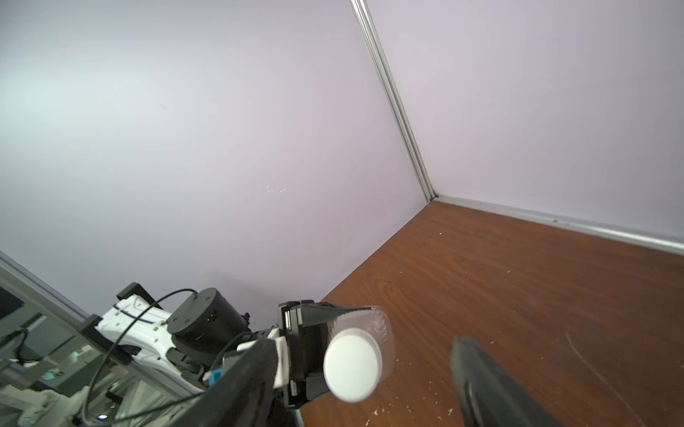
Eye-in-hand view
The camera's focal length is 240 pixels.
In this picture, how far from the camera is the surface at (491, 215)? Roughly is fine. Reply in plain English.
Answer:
The surface at (491, 215) is at a depth of 72 cm.
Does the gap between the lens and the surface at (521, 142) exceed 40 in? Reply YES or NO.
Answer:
NO
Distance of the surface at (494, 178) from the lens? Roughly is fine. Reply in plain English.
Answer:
The estimated depth of the surface at (494, 178) from the camera is 68 cm.
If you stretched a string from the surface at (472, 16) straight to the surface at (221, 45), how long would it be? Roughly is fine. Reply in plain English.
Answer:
The Euclidean distance from the surface at (472, 16) to the surface at (221, 45) measures 56 cm.
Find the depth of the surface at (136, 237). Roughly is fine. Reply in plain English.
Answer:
Seen from the camera, the surface at (136, 237) lies at a depth of 56 cm.
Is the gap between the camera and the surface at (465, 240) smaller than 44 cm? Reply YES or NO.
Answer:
NO
